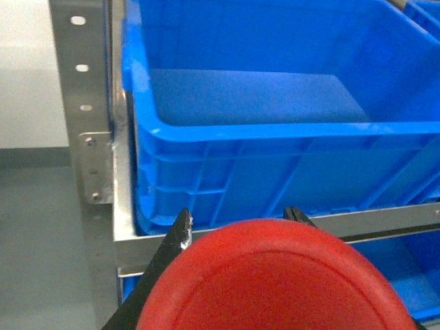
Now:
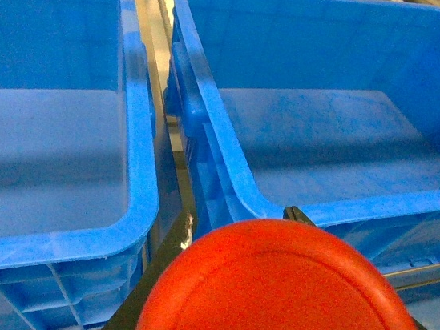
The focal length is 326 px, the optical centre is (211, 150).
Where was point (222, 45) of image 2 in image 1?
[179, 28]
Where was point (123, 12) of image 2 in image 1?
out of view
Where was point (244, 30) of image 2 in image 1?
[197, 15]
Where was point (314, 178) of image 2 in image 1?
hidden
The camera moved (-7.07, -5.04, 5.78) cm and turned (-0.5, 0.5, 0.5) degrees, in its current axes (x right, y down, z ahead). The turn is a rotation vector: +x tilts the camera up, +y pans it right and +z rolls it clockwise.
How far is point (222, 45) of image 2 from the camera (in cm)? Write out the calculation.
Same point in image 1: (179, 28)
Lens distortion: small
With the camera's turn undone = (179, 28) rotated by (0.5, -0.5, -0.5) degrees = (175, 25)
Parallax in x = 175 - 222 = -47 px
Pixels from centre = 175 - 211 = -36 px
Depth = (focal length * move right - pixels from centre * move ahead) / parallax = (326 * (-7.07) - (-36) * 5.78) / (-47) = (-2304.82 - (-208.08)) / (-47) = -2096.74 / (-47) = 44.6 cm
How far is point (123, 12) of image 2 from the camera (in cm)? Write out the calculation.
Same point in image 1: out of view, so can't triangulate
Depth ~ 30.5 cm
